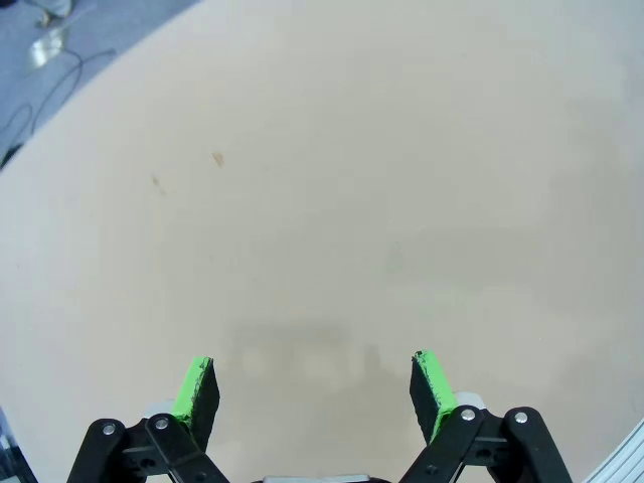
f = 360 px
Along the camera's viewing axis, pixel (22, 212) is 0.298 m out.
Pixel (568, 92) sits 0.252 m from the camera.
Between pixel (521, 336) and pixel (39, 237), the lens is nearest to pixel (521, 336).
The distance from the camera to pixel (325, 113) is 0.275 m.
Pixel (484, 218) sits 0.247 m from the camera.
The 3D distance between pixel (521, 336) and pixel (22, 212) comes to 0.476 m.
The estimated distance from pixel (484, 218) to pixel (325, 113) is 0.146 m.
